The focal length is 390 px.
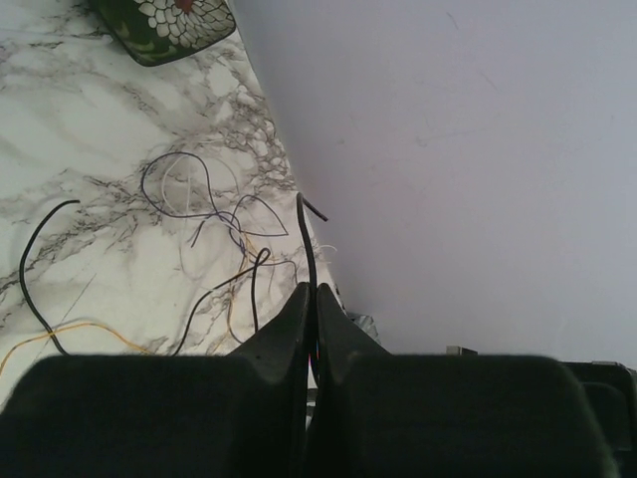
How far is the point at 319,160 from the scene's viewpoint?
64.9 cm

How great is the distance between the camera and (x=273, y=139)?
1.830 feet

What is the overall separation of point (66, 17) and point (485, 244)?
57.8 centimetres

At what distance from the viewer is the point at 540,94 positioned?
0.485 metres

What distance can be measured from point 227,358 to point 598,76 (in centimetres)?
57.4

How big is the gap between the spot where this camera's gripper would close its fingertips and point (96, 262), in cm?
24.2

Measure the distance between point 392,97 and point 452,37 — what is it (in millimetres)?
106

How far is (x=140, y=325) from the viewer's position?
339 mm

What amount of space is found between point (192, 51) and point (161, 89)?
0.187ft

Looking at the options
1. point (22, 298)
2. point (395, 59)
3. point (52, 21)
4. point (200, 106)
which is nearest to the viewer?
point (22, 298)

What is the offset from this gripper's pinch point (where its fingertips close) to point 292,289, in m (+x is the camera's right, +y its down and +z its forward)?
(-0.029, 0.049, 0.384)

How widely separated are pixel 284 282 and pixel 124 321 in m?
0.227

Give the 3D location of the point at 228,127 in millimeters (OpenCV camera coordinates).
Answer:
(-111, -139, 481)

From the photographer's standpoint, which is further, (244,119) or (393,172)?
(393,172)

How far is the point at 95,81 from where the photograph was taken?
1.124 ft

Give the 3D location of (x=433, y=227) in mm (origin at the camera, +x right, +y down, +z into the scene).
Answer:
(183, -20, 620)

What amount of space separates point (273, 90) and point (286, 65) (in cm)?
4.5

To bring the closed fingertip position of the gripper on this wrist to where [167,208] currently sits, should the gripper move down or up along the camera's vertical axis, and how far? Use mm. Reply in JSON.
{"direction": "up", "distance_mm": 49}

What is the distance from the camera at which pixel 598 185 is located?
1.646ft

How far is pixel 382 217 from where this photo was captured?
2.128 ft

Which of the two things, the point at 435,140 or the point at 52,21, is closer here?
the point at 52,21

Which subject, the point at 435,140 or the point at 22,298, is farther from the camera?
the point at 435,140

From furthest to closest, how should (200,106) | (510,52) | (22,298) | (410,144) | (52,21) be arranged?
(410,144) > (510,52) > (200,106) > (52,21) > (22,298)

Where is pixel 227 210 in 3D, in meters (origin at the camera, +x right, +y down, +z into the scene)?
(-0.106, -0.035, 0.456)

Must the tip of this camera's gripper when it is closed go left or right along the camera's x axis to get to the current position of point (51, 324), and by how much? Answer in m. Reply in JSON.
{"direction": "left", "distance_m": 0.189}

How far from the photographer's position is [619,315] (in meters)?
0.566

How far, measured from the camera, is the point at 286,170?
573mm
